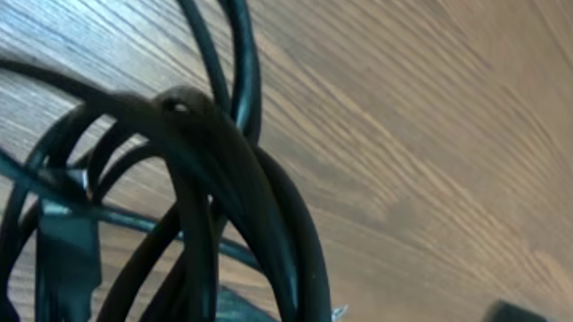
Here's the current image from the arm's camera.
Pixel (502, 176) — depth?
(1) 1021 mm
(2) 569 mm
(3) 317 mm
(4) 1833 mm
(2) 569 mm
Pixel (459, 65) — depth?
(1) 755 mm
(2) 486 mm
(2) 486 mm
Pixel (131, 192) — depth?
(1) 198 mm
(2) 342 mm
(2) 342 mm
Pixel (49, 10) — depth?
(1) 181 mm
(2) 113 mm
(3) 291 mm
(3) 291 mm
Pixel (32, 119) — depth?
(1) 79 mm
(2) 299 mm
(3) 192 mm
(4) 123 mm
(2) 299 mm
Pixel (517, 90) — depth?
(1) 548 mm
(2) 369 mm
(1) 548 mm
